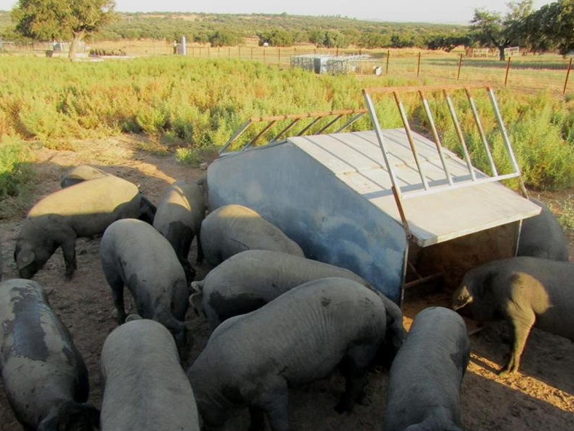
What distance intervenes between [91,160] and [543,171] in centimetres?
894

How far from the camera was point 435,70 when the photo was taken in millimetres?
28003

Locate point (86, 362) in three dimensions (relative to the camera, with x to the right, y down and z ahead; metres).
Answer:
(-1.82, 1.33, 4.67)

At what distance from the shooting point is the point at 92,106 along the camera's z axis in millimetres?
13453

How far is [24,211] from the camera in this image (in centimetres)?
812

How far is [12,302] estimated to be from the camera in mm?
4230

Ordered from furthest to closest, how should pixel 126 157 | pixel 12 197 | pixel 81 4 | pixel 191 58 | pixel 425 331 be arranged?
pixel 81 4, pixel 191 58, pixel 126 157, pixel 12 197, pixel 425 331

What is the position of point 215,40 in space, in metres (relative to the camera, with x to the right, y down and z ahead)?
(-9.59, -23.63, 69.43)

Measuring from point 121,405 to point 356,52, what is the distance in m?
43.9

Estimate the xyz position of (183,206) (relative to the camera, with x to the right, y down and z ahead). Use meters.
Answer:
(-1.29, -0.12, 6.41)

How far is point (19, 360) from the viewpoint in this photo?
3.62 m

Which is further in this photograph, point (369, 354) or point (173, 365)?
point (369, 354)

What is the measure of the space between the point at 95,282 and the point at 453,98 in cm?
1246

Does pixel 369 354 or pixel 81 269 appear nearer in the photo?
pixel 369 354

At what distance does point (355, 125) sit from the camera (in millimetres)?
11604

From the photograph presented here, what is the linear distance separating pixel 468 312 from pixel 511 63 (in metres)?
34.5

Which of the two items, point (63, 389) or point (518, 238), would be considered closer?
point (63, 389)

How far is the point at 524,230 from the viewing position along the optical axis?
5.67 metres

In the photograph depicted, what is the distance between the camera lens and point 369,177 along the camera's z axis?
16.9ft

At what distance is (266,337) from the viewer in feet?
11.9

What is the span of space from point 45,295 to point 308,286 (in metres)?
2.43

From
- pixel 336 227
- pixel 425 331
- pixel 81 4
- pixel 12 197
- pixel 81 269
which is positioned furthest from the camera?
pixel 81 4

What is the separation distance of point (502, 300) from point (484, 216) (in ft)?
2.54
